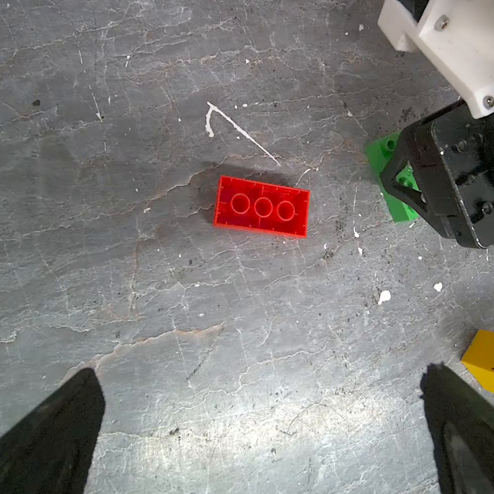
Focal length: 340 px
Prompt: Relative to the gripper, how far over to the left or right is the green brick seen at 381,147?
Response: 9.3cm right

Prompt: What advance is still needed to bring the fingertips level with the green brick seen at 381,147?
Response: about 19.5cm

